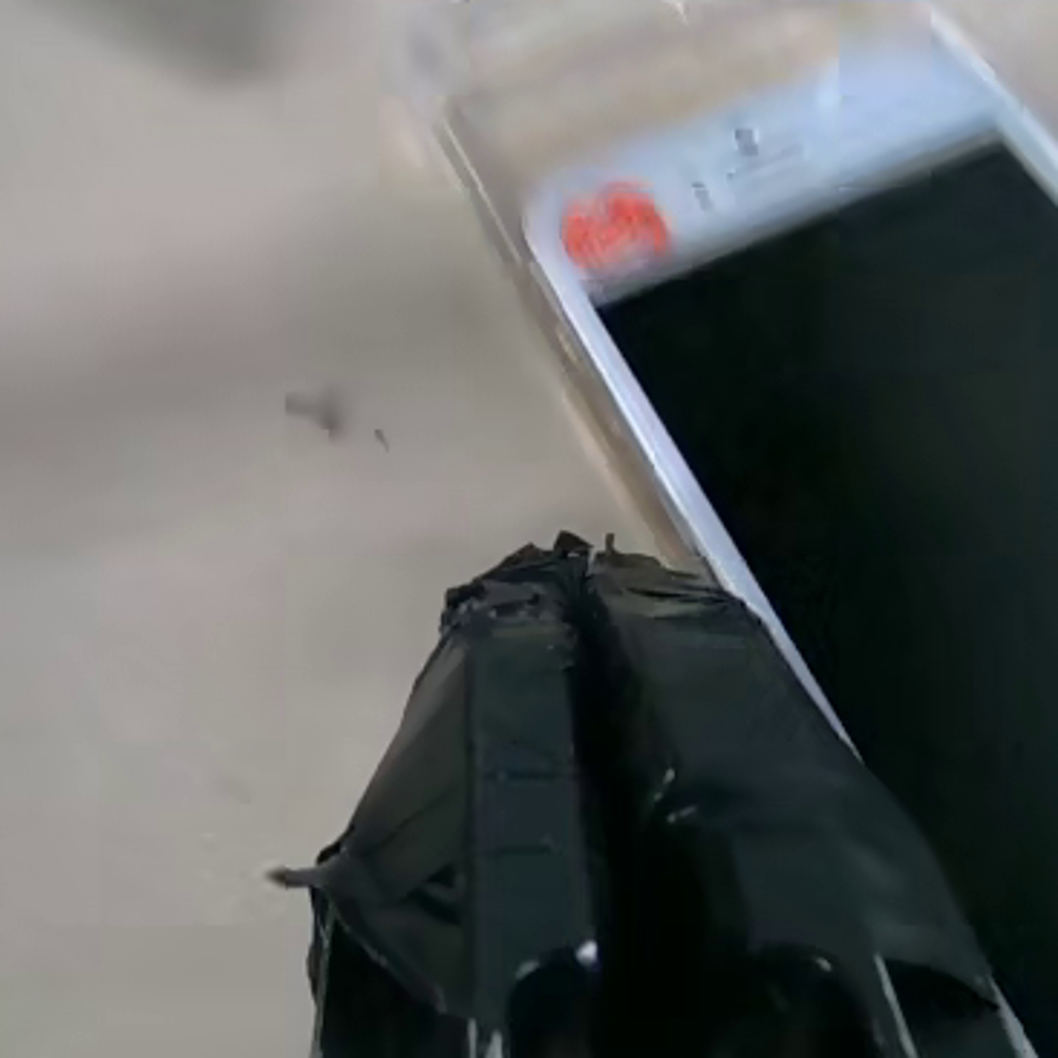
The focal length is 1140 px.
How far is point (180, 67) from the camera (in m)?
0.151
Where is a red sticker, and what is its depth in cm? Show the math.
Location: (615, 229)
Edge pixels: (564, 240), (659, 213)
Size in pixels = √((659 − 564)² + (240 − 213)²) = 99 px
True size ≈ 1.1 cm
Depth = focal length × true size / size in pixels = 1140 × 1.1 / 99 = 12.7 cm
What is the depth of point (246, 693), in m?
0.115
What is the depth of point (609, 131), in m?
0.141
